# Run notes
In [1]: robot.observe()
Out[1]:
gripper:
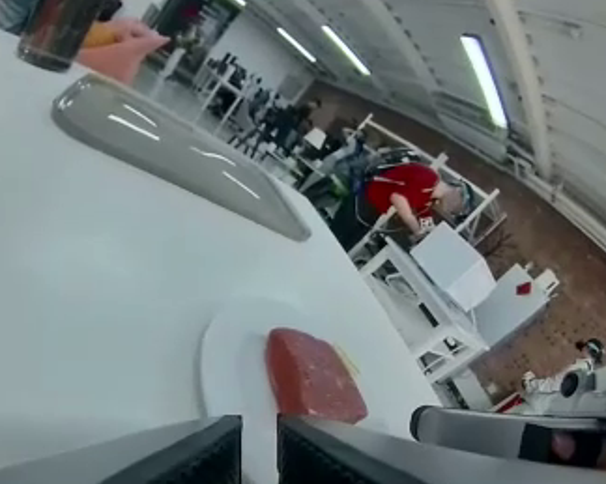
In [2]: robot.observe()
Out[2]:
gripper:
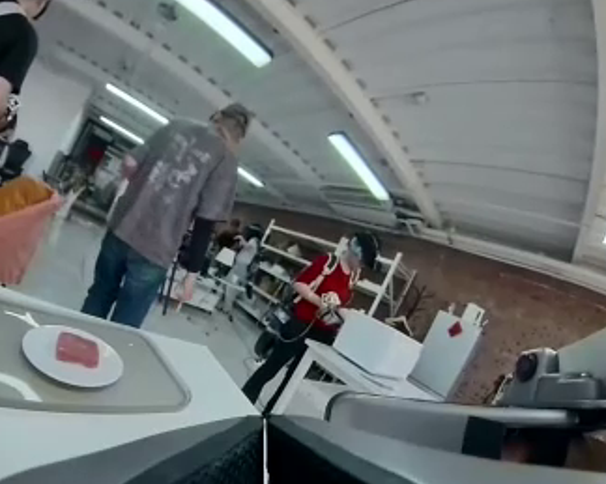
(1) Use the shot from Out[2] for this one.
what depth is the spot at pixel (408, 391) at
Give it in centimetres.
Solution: roughly 140 cm
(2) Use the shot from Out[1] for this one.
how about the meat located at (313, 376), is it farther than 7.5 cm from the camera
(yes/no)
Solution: yes
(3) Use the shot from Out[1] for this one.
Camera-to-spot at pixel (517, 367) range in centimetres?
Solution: roughly 274 cm
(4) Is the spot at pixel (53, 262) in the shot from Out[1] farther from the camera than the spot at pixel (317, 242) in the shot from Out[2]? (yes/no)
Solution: no
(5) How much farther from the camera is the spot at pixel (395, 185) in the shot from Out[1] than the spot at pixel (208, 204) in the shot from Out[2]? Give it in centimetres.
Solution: 52 cm
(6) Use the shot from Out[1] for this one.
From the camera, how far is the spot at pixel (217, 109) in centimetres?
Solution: roughly 535 cm
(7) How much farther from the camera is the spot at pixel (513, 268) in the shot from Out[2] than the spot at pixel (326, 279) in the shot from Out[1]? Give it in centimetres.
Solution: 296 cm
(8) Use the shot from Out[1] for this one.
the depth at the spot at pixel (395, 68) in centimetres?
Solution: roughly 448 cm
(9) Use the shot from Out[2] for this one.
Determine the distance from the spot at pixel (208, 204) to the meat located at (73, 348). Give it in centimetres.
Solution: roughly 95 cm
